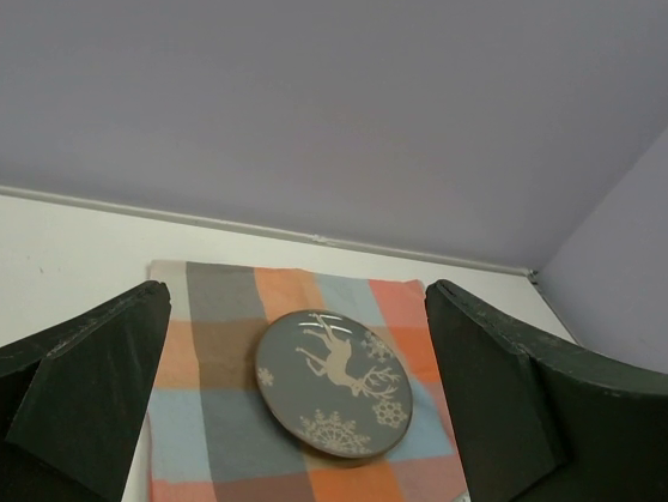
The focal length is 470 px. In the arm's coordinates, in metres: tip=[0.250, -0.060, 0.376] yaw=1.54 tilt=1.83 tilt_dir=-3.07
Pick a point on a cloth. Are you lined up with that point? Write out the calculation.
Cloth: at (223, 459)
Spot straight below the gripper: below the picture
Gap right in the picture ≈ 0.042 m
Gap up in the picture ≈ 0.145 m
Picture right, in the arm's axes = (cos(yaw), sin(yaw)) = (cos(1.54), sin(1.54)) = (0.031, 1.000)
Picture up, in the arm's axes = (-sin(yaw), cos(yaw)) = (-1.000, 0.031)
Move = gap right × picture right + gap up × picture up = 0.042 × (0.031, 1.000) + 0.145 × (-1.000, 0.031) = (-0.144, 0.046) m
Target = tip + move = (0.250, -0.060) + (-0.144, 0.046) = (0.106, -0.014) m
Length of the move = √((-0.144)² + 0.046²) = 0.151 m
Lined up (within 0.02 m)? 0.151 ≥ 0.02, so no
